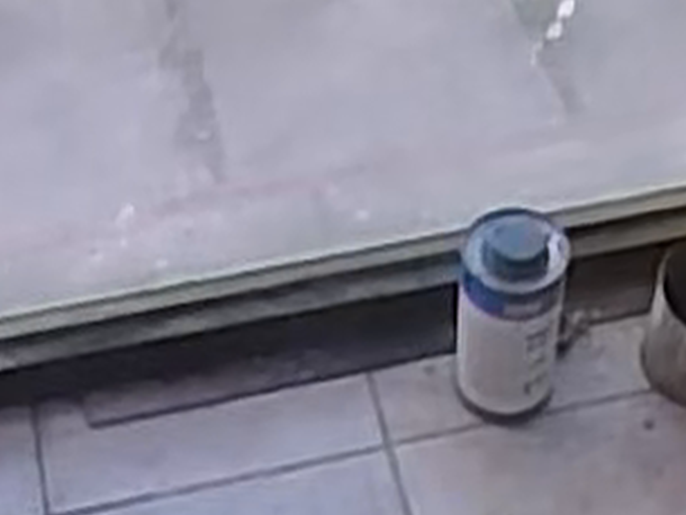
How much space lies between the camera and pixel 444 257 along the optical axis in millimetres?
1582

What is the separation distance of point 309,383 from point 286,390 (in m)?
0.022

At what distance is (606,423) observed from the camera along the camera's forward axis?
1.521 meters

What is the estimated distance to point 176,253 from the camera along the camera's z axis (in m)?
1.689

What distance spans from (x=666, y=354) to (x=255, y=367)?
373mm

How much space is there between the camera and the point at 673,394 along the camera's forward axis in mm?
1516

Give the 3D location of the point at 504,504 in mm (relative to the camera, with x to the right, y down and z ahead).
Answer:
(141, 216, 1482)

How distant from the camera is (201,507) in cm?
149.4

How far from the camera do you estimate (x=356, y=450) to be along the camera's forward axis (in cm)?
151.9

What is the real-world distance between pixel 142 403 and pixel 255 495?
0.474ft

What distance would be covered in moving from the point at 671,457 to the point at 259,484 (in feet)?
1.195

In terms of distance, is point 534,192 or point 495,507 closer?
point 495,507

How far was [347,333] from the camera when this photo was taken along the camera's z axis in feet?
5.140

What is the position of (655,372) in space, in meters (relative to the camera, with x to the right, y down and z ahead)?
(0.278, 0.102, 1.515)

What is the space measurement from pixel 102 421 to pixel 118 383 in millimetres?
38

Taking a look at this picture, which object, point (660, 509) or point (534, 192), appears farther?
point (534, 192)

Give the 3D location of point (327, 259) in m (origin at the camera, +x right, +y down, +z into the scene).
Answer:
(-0.015, 0.002, 1.557)

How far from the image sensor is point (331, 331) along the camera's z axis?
1.571 m

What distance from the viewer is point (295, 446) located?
1523mm

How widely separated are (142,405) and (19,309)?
0.496 ft
